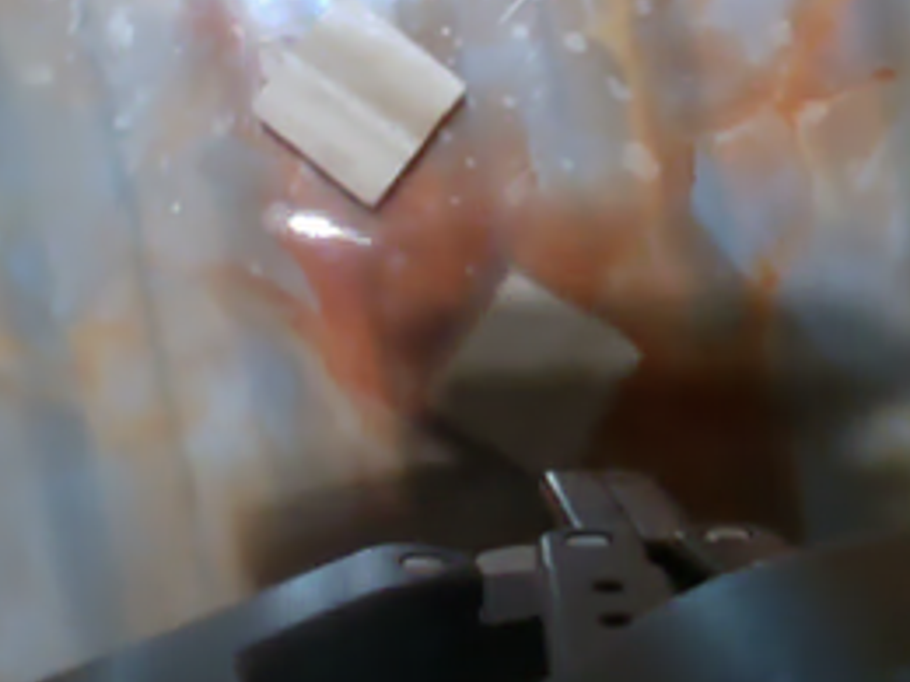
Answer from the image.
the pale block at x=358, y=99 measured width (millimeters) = 30
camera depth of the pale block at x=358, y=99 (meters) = 0.29
